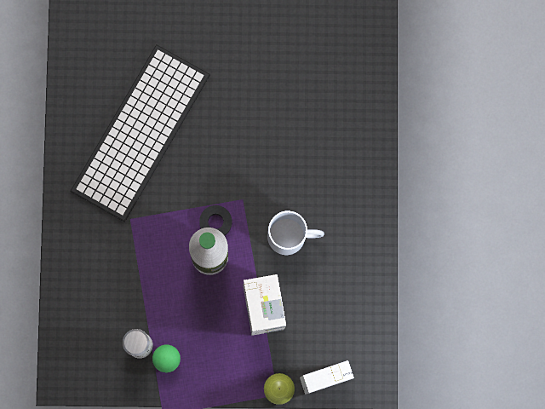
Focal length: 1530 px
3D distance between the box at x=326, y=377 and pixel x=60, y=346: 0.57 m
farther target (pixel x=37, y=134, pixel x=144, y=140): pixel x=37, y=134
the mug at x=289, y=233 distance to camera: 3.18 m
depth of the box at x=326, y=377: 2.99 m
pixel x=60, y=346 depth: 3.14 m
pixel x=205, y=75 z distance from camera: 3.21 m
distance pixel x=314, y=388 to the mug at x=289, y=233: 0.36 m
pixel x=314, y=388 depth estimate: 2.98 m
